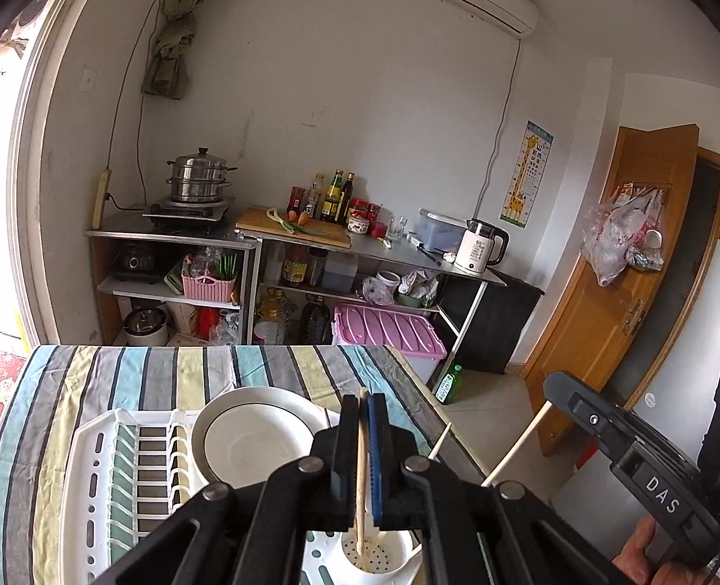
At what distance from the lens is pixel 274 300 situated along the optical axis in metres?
1.521

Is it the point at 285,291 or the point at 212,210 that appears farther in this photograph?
the point at 285,291

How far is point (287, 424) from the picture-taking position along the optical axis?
30.9 cm

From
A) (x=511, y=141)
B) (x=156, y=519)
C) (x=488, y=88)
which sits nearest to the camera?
(x=156, y=519)

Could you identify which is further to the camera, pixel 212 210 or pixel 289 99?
pixel 289 99

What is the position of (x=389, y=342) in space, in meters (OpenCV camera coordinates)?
(0.136, 0.226, 1.388)

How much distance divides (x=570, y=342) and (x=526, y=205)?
0.904 meters

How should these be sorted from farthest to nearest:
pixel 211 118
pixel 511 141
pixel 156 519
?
1. pixel 511 141
2. pixel 211 118
3. pixel 156 519

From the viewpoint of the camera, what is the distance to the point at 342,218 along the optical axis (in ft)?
4.914

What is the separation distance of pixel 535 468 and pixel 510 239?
1.391 m

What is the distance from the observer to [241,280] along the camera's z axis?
1.172 m

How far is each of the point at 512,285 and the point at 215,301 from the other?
160.5 centimetres

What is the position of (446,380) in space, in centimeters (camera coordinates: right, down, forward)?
(45.5, 45.7, 152.4)

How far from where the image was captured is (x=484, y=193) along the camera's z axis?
163.4 centimetres

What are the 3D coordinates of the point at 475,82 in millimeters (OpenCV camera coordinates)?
(625, -1187, 1327)

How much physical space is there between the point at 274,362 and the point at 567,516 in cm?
143.0

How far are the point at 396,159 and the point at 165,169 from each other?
1.167 meters

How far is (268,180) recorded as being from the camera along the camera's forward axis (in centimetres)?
138.8

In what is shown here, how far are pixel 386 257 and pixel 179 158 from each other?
94.1 centimetres

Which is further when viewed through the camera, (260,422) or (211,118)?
(211,118)

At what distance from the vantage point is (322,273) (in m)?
1.515

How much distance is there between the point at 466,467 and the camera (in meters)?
0.383

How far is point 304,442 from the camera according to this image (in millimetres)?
293
